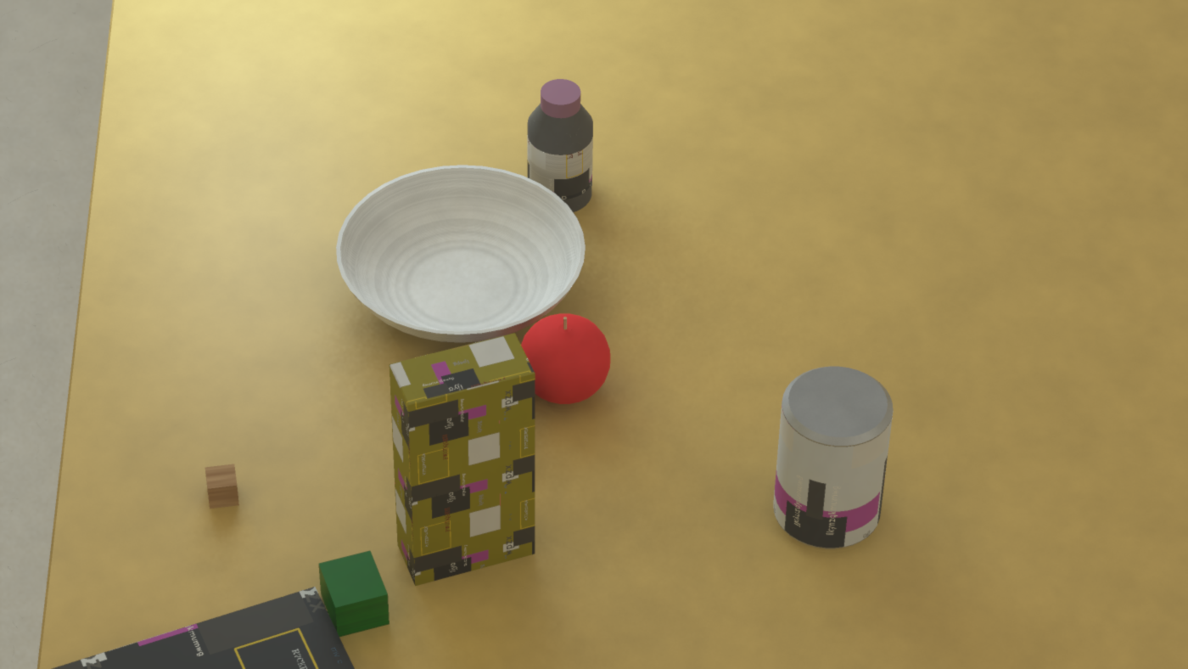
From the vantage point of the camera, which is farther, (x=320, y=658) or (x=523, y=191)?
(x=523, y=191)

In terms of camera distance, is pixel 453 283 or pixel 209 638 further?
pixel 453 283

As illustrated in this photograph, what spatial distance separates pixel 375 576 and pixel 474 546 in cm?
7.2

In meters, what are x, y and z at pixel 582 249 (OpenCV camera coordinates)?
(-0.008, -0.062, 2.215)

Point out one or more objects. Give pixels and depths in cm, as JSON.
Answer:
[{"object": "box", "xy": [464, 458], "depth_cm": 196.7}]

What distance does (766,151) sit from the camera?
2361 mm

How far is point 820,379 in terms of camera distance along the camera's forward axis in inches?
79.85

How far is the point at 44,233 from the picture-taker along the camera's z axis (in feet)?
10.716

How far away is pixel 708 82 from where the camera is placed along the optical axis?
2.419 m

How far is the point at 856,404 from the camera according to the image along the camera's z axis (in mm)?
2012

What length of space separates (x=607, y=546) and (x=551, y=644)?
9.5 cm

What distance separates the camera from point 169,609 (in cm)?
201.9

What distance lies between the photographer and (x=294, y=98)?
239.8 centimetres

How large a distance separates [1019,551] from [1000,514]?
3.5cm

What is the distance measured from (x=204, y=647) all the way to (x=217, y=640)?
10mm

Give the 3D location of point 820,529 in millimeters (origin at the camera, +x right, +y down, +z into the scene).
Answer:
(153, 132, 2049)

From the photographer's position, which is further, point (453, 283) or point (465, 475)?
point (453, 283)

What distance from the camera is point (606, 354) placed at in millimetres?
2138
